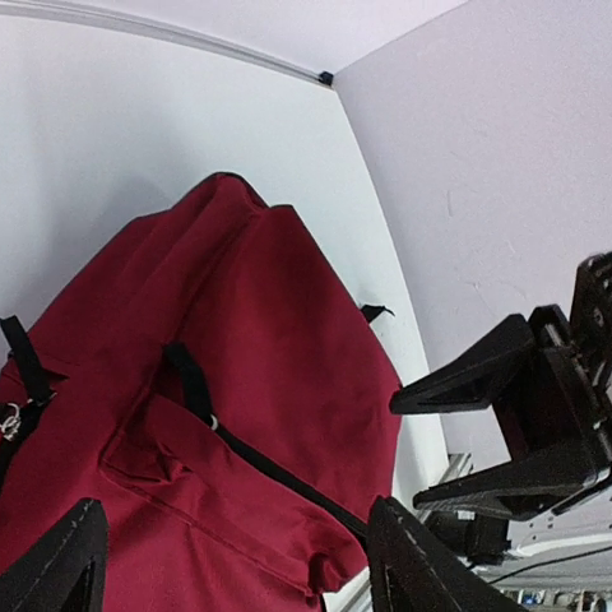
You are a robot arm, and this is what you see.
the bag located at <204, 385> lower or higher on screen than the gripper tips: higher
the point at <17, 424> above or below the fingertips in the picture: above
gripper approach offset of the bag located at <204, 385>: 9.4 centimeters
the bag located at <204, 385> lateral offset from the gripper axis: 1.8 centimeters to the left
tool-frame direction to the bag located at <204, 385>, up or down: down
